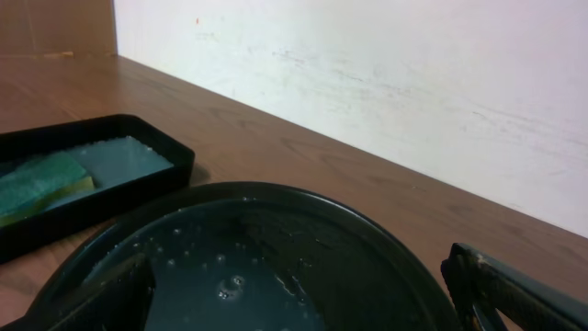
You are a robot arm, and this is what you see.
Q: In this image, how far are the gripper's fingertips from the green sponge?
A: 36.6 centimeters
